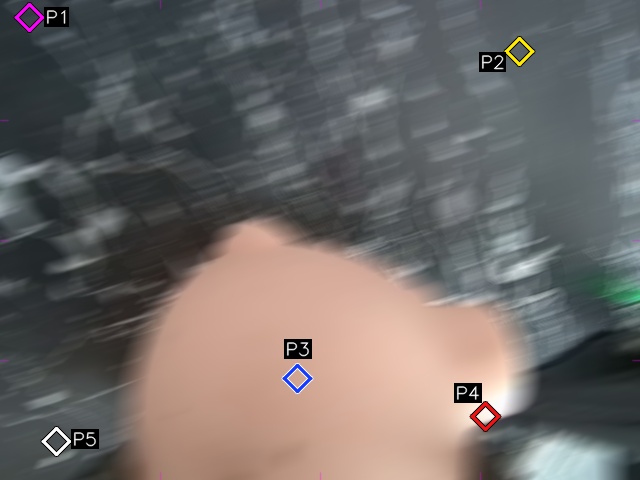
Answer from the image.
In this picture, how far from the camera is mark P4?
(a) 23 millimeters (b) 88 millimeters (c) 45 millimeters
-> b
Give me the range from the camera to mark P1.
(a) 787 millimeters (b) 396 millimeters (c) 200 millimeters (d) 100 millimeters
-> d
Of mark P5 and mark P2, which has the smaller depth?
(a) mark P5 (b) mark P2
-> a
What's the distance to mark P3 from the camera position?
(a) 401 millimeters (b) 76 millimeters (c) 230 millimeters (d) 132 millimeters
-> b
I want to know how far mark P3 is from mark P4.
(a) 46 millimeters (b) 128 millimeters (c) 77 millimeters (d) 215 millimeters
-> a
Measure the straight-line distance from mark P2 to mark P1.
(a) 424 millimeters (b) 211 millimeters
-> b
